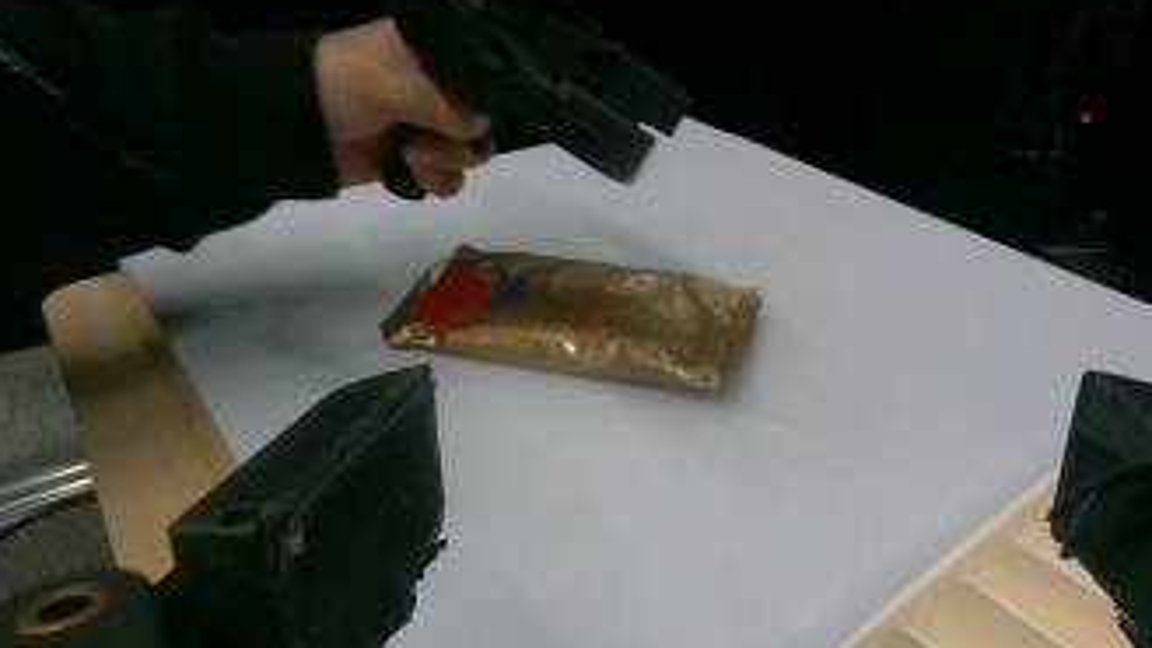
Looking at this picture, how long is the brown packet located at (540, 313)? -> 7.5 inches.
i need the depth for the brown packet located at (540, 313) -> 16.0 inches.
